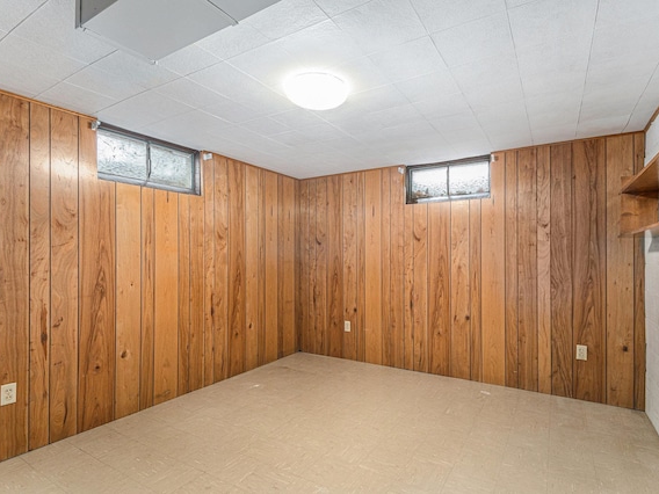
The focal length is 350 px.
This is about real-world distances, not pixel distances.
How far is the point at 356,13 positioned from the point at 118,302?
2534 millimetres

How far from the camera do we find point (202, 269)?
3342 mm

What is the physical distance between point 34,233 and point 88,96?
3.03 feet

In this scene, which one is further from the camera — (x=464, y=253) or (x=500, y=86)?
(x=464, y=253)

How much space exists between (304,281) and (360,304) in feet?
2.72

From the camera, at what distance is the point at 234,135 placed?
9.52ft

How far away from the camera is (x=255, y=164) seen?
12.6ft

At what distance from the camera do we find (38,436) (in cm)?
230

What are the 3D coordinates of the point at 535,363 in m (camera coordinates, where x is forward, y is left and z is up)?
(3.05, -1.82, -1.03)

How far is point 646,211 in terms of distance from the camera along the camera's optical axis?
2.43 m

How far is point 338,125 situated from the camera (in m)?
2.67

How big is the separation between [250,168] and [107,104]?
5.31ft

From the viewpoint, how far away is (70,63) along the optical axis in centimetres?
184

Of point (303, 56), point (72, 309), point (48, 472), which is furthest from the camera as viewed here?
point (72, 309)

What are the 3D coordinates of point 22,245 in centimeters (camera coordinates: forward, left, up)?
(224, 188, 1)

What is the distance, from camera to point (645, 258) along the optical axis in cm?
257

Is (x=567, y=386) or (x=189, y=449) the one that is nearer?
(x=189, y=449)

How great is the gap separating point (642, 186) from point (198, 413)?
11.6 ft

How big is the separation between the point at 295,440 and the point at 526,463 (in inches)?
55.5

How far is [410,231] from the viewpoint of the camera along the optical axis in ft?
12.3

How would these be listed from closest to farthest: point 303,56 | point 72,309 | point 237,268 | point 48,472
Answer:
point 303,56, point 48,472, point 72,309, point 237,268

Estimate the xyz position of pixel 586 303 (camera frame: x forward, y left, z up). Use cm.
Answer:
(284, -213, -46)

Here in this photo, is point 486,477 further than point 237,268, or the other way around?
point 237,268
